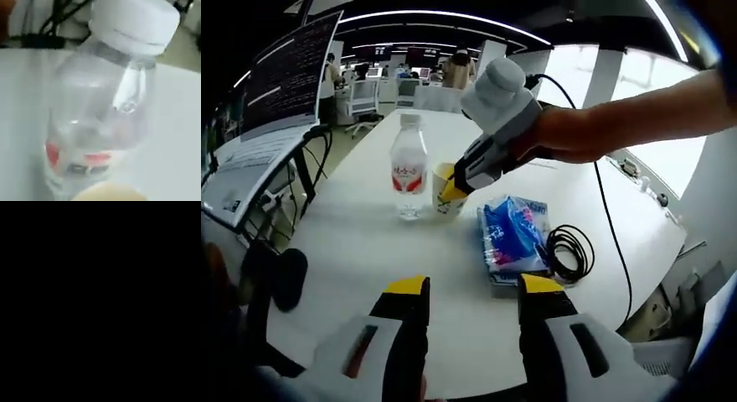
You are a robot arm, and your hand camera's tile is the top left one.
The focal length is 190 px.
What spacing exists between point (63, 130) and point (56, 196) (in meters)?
0.11

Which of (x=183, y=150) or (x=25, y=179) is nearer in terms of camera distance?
(x=25, y=179)

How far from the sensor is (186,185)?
0.714 feet

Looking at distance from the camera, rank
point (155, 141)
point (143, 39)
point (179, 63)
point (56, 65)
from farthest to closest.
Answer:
point (179, 63)
point (56, 65)
point (155, 141)
point (143, 39)

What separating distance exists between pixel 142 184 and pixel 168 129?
0.10 m

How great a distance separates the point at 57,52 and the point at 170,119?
0.22 m

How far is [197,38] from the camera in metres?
3.05

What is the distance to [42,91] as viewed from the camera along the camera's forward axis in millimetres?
250

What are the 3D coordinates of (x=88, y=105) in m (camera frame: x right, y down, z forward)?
(-0.005, 0.002, 0.080)

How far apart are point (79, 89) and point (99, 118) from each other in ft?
0.05

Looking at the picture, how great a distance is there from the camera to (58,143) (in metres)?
0.09

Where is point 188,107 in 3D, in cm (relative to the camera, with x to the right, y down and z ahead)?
(16.8, 0.7, 33.0)

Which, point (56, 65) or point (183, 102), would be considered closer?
point (56, 65)

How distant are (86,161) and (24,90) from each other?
7.16 inches

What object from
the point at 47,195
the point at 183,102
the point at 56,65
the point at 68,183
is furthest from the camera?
the point at 183,102

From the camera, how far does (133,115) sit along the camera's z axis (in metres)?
0.08

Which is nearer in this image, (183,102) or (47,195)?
(47,195)

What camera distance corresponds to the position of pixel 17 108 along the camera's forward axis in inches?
8.64

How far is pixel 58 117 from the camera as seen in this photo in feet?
0.29

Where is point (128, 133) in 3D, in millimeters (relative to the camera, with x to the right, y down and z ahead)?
(13, 15, 89)

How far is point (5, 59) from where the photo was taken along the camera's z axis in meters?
0.28

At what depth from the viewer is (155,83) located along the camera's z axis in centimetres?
34.3

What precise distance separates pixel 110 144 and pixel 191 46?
3389mm
